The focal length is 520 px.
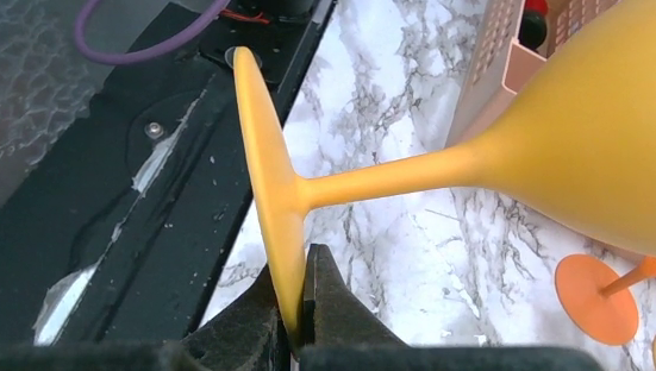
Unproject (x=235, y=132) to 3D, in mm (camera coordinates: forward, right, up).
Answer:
(378, -68, 39)

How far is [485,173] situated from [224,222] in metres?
0.23

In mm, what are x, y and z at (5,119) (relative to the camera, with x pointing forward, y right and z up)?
(320, -202, 41)

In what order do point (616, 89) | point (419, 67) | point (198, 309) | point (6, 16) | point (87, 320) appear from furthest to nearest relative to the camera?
point (419, 67)
point (6, 16)
point (198, 309)
point (87, 320)
point (616, 89)

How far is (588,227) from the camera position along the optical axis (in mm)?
124

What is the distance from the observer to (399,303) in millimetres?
341

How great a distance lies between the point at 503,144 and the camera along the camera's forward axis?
12.3 cm

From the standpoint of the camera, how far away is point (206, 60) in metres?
0.41

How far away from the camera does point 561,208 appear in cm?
12.2

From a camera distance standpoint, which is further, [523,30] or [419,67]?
[523,30]

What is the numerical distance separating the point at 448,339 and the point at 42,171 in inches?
10.82

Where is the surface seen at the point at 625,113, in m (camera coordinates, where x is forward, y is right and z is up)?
(0.106, 0.061, 0.015)

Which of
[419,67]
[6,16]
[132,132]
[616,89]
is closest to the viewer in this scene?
[616,89]

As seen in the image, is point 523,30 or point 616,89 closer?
point 616,89

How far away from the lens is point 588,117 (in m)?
0.11

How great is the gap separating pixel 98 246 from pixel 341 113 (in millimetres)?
216

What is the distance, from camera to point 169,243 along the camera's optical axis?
31.2cm

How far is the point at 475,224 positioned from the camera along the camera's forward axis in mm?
404

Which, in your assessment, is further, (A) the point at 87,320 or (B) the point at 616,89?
(A) the point at 87,320

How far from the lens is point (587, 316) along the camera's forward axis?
1.260 feet

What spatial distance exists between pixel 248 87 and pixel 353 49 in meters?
0.39

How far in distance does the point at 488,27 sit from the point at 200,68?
29.9 centimetres

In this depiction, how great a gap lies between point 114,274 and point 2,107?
136 millimetres
